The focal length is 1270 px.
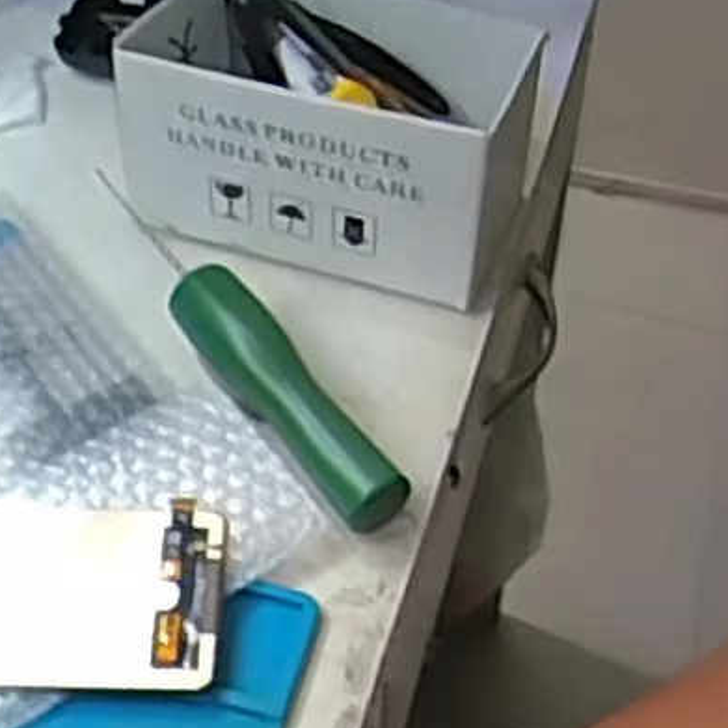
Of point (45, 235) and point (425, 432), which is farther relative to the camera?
point (45, 235)

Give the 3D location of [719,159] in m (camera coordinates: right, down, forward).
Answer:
(0.478, -0.278, 1.739)

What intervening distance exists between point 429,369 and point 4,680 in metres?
0.22

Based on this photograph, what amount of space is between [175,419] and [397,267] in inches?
4.99

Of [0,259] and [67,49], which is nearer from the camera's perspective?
[0,259]

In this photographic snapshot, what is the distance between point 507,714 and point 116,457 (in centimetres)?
83.0

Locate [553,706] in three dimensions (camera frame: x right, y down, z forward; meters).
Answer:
(0.180, 0.326, 1.256)

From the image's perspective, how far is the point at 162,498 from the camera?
49.0 cm

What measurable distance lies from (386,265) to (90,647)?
0.721 feet

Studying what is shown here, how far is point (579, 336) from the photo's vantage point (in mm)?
1551

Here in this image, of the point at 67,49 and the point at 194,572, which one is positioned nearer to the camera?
the point at 194,572

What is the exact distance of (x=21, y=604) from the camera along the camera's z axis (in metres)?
0.46

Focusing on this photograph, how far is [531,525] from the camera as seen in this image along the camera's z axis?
44.94 inches

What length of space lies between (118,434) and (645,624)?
3.542 feet

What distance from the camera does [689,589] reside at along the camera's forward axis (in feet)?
4.86

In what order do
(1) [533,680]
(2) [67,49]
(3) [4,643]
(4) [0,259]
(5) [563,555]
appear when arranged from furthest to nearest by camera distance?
1. (5) [563,555]
2. (1) [533,680]
3. (2) [67,49]
4. (4) [0,259]
5. (3) [4,643]

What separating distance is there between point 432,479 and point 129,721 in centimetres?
15.7

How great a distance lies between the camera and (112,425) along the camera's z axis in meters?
0.52

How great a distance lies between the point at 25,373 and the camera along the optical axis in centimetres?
53.6

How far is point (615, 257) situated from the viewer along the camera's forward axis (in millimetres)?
1663

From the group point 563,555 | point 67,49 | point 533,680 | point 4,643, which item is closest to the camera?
point 4,643

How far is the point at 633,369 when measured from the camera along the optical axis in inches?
60.21

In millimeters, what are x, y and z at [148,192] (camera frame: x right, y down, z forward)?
(-104, -82, 603)
